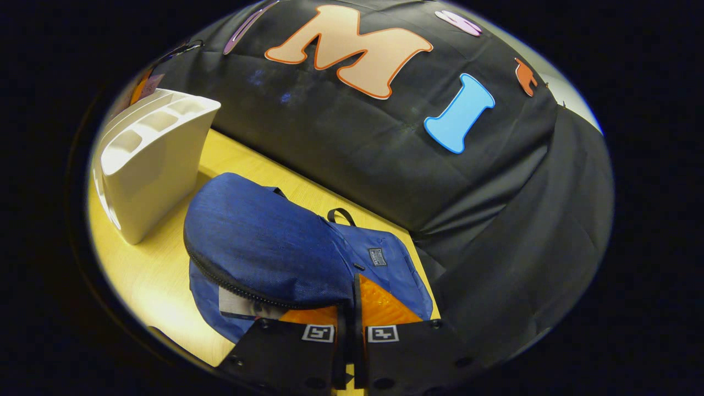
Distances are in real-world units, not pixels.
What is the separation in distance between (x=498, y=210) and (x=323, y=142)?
0.758 meters

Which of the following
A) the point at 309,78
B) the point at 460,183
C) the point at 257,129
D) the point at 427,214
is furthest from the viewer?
the point at 427,214

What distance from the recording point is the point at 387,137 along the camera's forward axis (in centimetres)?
44.2

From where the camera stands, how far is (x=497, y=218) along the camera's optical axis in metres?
0.584

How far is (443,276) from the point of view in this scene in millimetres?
724

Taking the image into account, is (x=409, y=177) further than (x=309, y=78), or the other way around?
(x=409, y=177)

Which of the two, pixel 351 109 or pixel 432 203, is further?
pixel 432 203

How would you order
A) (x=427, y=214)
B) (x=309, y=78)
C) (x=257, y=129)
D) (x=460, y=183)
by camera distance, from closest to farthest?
(x=309, y=78), (x=257, y=129), (x=460, y=183), (x=427, y=214)

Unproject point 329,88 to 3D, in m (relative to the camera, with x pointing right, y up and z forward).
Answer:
(-0.063, 0.333, 0.359)

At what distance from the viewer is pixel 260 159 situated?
477mm

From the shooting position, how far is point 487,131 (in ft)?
1.310

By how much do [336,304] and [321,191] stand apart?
464 mm

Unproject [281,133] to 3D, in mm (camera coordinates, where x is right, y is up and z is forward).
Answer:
(-211, 228, 446)

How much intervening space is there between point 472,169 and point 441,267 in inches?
21.30

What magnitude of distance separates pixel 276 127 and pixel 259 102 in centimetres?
11.2

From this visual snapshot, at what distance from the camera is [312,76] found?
33.3 centimetres

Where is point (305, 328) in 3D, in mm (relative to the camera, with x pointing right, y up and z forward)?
(-23, -68, 62)

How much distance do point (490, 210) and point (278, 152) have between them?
83.6 cm

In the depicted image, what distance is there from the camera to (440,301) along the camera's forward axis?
67.2cm

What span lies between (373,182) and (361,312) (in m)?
0.475

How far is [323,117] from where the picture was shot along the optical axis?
41.5 cm

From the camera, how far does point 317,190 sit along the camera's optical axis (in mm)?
530
